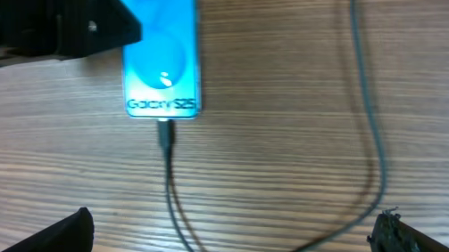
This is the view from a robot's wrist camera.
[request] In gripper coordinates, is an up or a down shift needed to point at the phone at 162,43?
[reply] Up.
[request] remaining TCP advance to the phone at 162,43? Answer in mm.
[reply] 178 millimeters.
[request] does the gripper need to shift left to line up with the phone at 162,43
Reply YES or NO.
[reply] YES.
